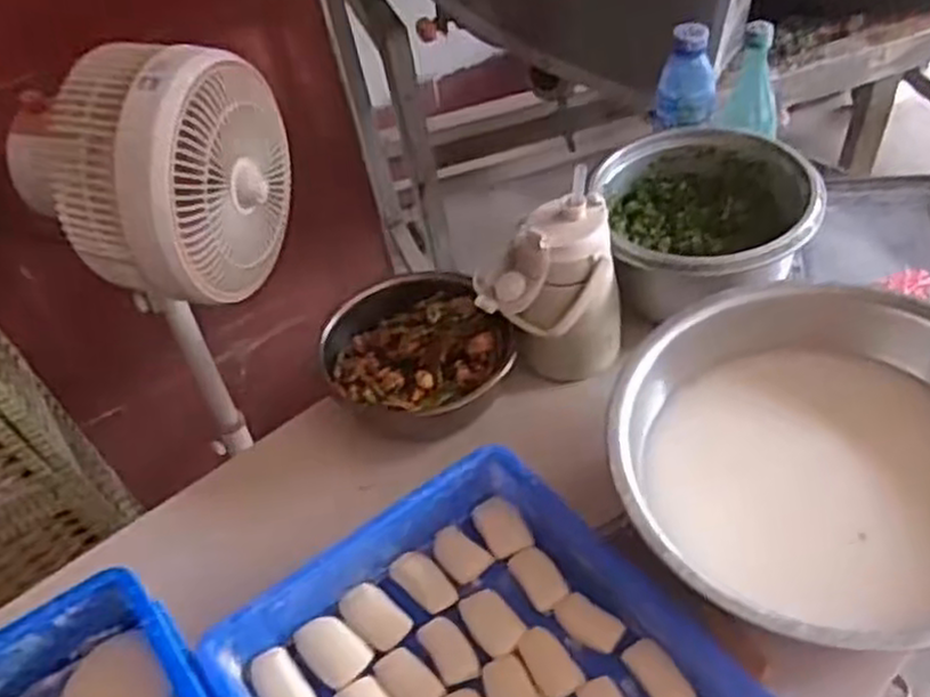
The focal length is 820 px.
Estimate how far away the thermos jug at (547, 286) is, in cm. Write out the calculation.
Edges: (578, 164), (577, 381)
True size ~ 21.9 cm
Apparent size = sqrt((578 - 577)**2 + (381 - 164)**2) = 217 px
Depth = focal length * true size / apparent size = 820 * 21.9 / 217 = 82.8 cm
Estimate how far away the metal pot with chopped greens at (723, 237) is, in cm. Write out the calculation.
Edges: (612, 254), (824, 179)
True size ~ 25.2 cm
Apparent size = sqrt((824 - 612)**2 + (254 - 179)**2) = 225 px
Depth = focal length * true size / apparent size = 820 * 25.2 / 225 = 91.8 cm
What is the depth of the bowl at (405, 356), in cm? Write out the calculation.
Edges: (319, 356), (517, 356)
True size ~ 20.7 cm
Apparent size = 517 - 319 = 198 px
Depth = focal length * true size / apparent size = 820 * 20.7 / 198 = 85.7 cm
